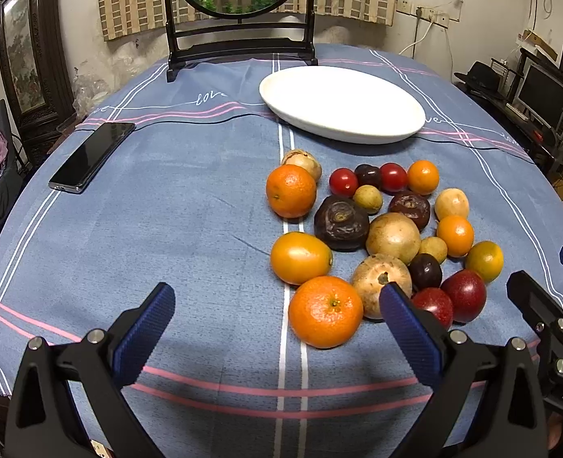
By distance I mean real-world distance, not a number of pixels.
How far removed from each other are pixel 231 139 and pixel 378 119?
0.720ft

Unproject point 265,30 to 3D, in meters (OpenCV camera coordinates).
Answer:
(-0.070, -0.943, 0.918)

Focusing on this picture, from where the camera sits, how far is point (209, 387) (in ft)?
0.41

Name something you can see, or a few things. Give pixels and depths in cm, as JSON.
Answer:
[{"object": "phone", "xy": [91, 157], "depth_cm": 26.5}]

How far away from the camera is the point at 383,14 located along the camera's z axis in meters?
0.74

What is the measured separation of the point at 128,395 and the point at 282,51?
678 millimetres

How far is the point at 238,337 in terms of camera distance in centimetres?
15.3

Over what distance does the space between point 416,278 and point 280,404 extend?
124 millimetres

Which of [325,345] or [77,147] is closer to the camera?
[325,345]

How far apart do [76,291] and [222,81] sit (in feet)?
1.41

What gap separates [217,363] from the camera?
13.7 centimetres

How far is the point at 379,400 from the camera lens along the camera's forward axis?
11.7 cm

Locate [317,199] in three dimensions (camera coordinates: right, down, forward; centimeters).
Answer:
(3.4, -2.7, 23.2)

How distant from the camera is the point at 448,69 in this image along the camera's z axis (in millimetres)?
978

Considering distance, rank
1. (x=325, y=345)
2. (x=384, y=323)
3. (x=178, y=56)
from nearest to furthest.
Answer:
(x=325, y=345), (x=384, y=323), (x=178, y=56)

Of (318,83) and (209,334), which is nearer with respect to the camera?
(209,334)

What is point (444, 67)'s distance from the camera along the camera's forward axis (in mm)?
975

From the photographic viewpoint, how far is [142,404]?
0.11 metres
